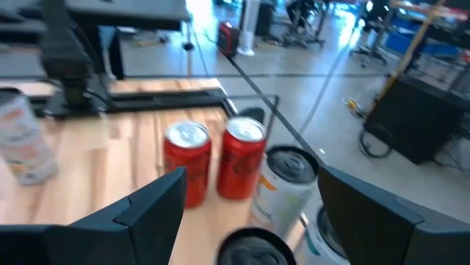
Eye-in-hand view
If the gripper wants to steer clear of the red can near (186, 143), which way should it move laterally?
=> Right.
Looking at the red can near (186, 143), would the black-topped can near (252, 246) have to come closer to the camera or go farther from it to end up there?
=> Farther.
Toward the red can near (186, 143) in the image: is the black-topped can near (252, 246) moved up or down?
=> Up.
